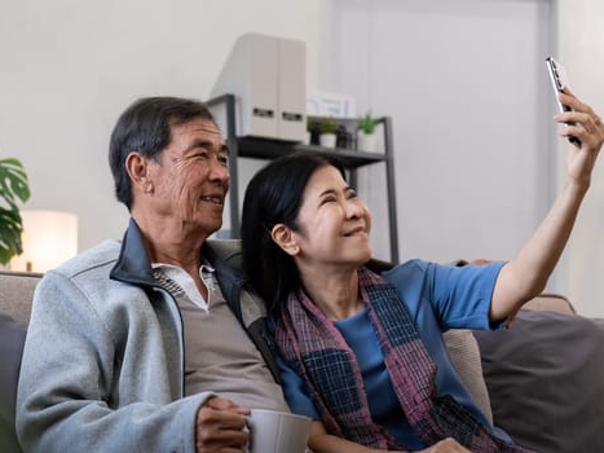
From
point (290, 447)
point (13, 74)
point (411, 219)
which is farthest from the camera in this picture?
point (411, 219)

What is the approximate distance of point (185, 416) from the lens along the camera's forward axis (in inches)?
48.9

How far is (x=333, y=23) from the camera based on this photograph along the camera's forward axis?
15.6ft

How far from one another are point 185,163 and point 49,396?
0.55 meters

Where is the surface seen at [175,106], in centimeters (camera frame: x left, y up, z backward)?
(23, 22, -176)

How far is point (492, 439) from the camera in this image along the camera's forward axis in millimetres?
1639

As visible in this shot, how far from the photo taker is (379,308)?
1679 millimetres

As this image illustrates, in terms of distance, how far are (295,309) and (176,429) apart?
50cm

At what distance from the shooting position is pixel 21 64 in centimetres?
411

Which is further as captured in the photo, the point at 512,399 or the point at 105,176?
the point at 105,176

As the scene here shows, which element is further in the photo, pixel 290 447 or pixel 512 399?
pixel 512 399

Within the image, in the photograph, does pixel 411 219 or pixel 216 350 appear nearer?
pixel 216 350

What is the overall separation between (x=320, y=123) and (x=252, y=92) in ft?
1.73

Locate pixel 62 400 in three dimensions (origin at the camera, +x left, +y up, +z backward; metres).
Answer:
(0.33, -0.24, -1.31)

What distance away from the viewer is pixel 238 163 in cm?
458

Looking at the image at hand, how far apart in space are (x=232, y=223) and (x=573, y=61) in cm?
214

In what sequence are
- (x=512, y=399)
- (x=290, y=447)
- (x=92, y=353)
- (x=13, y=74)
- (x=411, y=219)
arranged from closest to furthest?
(x=290, y=447) < (x=92, y=353) < (x=512, y=399) < (x=13, y=74) < (x=411, y=219)

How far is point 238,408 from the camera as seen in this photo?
1.26 metres

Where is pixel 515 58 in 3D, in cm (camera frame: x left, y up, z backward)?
(-110, 87, -505)

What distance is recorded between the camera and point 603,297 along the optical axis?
5025mm

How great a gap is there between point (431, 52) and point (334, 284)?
11.1 feet

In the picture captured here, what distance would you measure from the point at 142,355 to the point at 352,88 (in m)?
3.52

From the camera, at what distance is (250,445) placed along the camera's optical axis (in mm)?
1199
